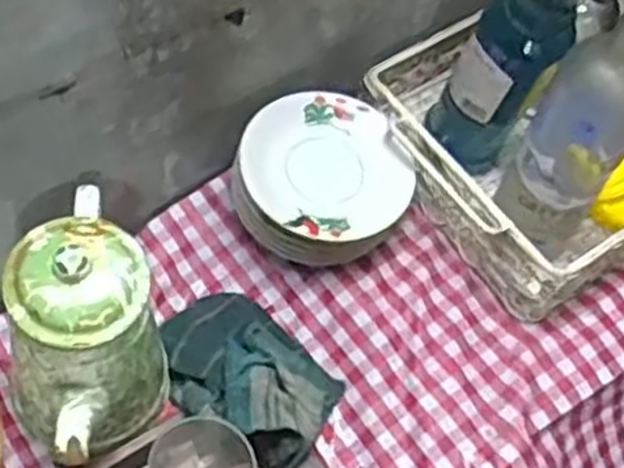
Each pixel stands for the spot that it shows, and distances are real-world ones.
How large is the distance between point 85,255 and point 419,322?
13.04 inches

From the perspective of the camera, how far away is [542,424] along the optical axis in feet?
2.55

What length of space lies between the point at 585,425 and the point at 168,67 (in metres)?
0.47

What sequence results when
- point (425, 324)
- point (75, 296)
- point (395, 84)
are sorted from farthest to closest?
point (395, 84) → point (425, 324) → point (75, 296)

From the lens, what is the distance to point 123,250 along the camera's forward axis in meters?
0.60

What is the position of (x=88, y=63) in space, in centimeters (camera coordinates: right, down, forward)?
(-15.7, -12.0, 62.4)

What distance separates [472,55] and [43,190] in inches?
14.61

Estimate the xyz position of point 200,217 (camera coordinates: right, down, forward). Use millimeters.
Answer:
(-103, -15, 837)

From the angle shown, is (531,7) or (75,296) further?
(531,7)

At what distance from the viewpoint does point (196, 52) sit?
27.79 inches

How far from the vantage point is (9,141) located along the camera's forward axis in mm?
643

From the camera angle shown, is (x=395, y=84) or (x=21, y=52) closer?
(x=21, y=52)

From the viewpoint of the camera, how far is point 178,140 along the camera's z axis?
0.79m

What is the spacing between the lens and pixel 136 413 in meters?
0.70

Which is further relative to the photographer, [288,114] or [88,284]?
[288,114]

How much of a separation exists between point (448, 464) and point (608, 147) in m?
0.28

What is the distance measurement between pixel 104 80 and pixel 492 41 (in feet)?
1.03

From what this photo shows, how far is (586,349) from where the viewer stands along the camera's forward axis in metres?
0.81

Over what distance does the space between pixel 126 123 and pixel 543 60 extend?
33.4 cm

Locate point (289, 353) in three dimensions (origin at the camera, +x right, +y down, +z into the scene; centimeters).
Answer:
(-1.9, 10.0, 76.5)

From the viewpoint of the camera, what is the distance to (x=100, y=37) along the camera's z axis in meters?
0.61

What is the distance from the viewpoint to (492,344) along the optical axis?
80.4 centimetres

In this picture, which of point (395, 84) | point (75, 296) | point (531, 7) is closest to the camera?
point (75, 296)
